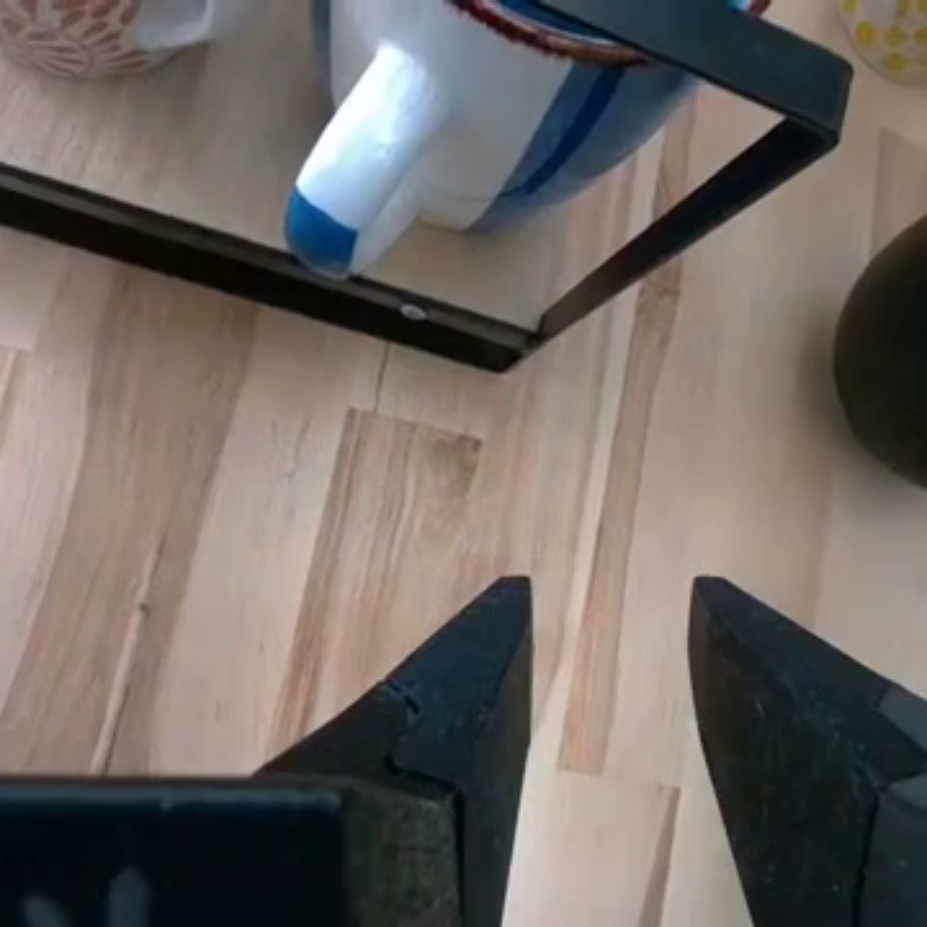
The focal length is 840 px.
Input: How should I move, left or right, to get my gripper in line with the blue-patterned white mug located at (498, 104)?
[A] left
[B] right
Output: A
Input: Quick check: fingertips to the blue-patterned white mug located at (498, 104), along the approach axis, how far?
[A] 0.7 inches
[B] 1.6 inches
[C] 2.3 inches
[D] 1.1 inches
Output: C
